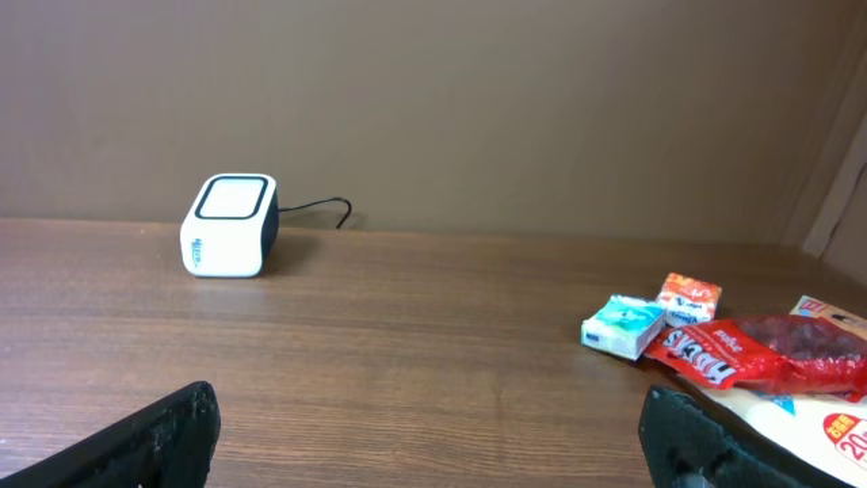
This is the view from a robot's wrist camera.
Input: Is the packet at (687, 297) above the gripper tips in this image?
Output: yes
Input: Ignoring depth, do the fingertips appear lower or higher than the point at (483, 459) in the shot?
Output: higher
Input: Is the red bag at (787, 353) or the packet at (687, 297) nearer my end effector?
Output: the red bag
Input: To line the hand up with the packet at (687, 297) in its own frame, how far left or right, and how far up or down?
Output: 26.5 cm right, 16.8 cm down
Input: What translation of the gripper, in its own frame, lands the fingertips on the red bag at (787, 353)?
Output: 26.3 cm right, 13.6 cm down, 18.9 cm forward
